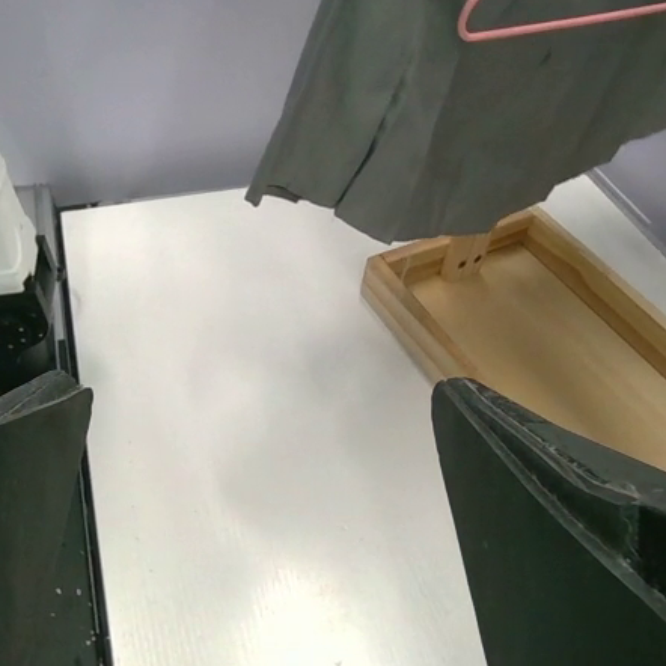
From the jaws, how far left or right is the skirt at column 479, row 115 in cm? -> 15.1cm right
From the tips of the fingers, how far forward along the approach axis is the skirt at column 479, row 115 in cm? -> 31.8cm
